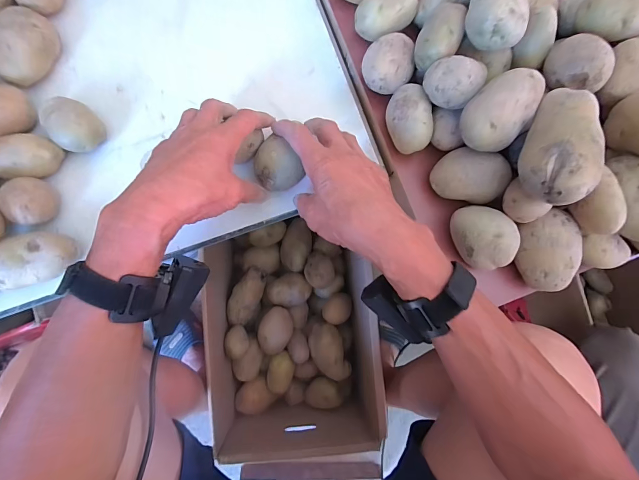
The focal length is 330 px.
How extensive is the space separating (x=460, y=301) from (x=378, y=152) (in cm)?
22.4

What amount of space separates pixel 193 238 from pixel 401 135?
0.865 ft

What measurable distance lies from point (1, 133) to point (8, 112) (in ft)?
0.080

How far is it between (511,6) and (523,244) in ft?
0.765

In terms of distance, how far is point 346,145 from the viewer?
1.056ft

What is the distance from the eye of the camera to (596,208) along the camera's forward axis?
316 mm

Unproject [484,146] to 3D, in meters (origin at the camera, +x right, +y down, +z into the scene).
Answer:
(0.165, -0.094, 0.328)

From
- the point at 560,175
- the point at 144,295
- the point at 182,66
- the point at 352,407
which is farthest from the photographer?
the point at 352,407

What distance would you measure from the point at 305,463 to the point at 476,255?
62.5cm

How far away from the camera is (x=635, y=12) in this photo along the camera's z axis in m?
0.342

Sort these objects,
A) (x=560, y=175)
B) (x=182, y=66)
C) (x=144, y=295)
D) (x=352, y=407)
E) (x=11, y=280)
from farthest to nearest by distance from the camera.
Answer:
(x=352, y=407), (x=182, y=66), (x=11, y=280), (x=560, y=175), (x=144, y=295)

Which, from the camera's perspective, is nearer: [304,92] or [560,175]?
[560,175]

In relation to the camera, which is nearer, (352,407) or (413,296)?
(413,296)

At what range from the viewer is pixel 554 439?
235mm

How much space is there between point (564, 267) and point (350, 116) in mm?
290

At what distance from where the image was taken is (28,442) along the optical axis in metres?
0.214

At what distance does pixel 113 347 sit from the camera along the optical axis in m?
0.243

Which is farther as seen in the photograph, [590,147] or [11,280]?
[11,280]

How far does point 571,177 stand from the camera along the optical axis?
276 millimetres

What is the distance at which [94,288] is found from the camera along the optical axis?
9.35 inches

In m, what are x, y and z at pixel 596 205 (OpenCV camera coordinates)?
(0.264, -0.033, 0.315)

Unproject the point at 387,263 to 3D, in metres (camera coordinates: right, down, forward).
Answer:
(0.054, 0.019, 0.263)

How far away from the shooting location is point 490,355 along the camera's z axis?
0.825 ft
